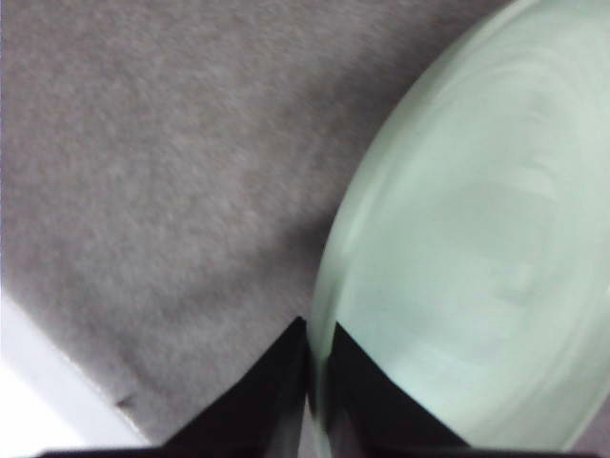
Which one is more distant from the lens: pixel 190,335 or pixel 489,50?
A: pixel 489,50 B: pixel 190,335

B

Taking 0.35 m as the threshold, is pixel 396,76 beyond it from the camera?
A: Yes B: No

B

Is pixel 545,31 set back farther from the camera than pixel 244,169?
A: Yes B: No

B

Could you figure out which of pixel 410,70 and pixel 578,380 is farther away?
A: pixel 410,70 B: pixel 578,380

B

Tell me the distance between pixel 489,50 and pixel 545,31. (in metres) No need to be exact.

0.02 m

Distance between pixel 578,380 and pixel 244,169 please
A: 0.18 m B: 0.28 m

A

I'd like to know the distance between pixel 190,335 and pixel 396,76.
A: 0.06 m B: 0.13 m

B

